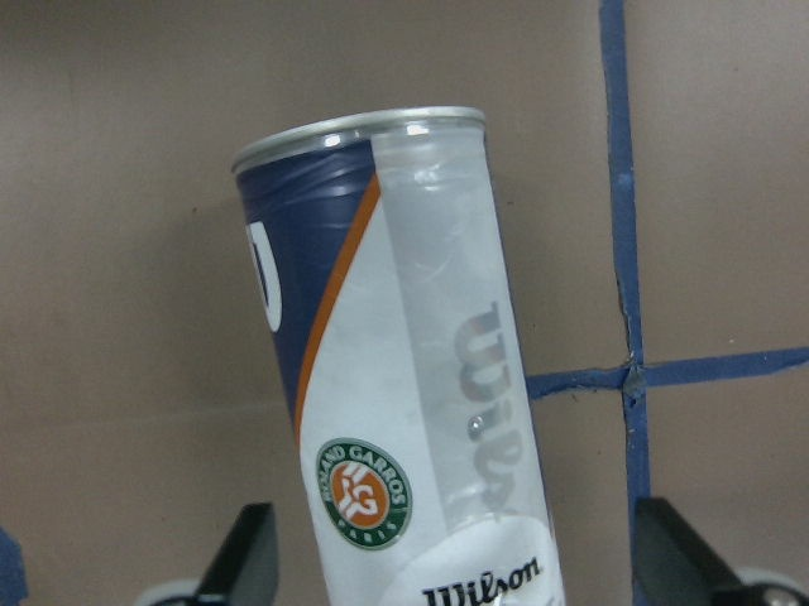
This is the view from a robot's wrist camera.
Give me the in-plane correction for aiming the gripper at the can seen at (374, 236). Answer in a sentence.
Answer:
Move 2.0 cm left and 7.6 cm up.
